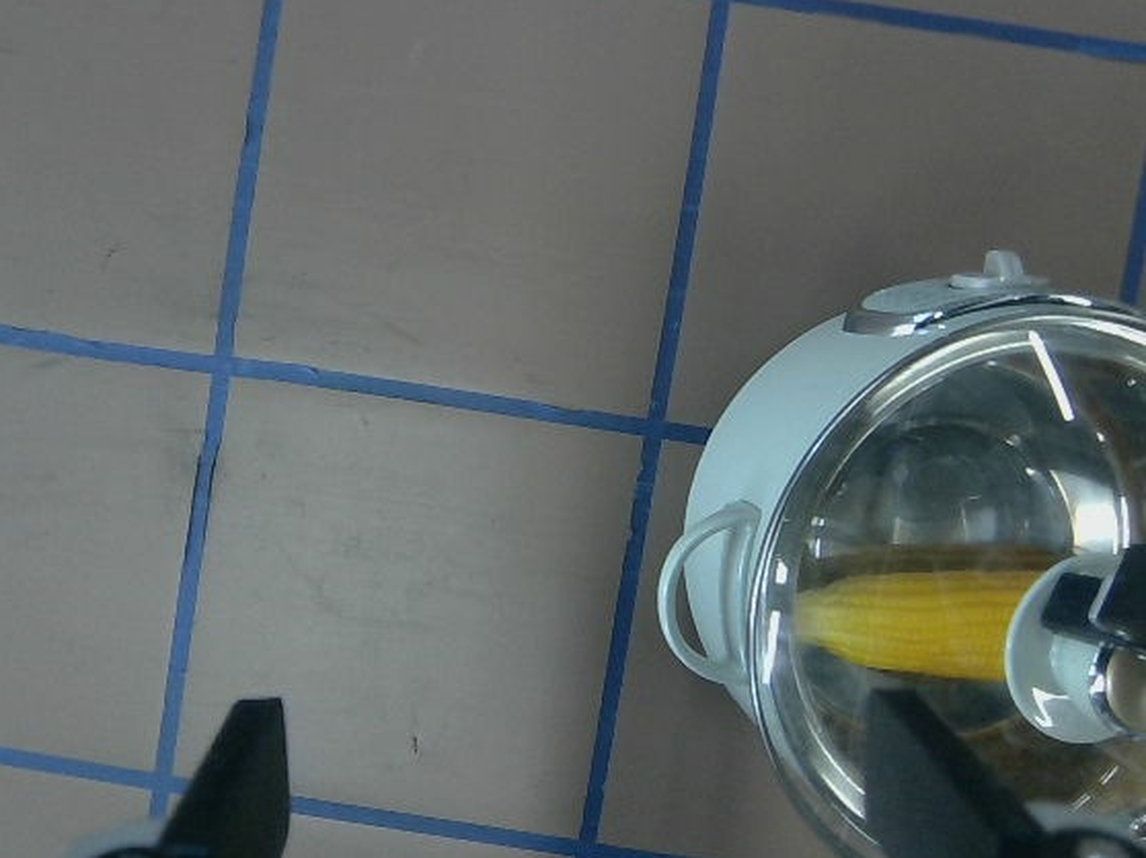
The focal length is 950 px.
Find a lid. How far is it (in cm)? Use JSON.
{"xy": [984, 469], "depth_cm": 45.4}
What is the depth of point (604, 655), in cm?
52.5
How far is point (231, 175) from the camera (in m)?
0.521
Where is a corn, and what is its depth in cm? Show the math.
Position in the image: (937, 622)
Endpoints: (919, 573), (919, 672)
Apparent size = 672 − 573 = 99 px
Actual size ≈ 4.5 cm
Distance = focal length × actual size ÷ apparent size = 950 × 4.5 ÷ 99 = 43.2 cm
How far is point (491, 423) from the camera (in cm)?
52.2
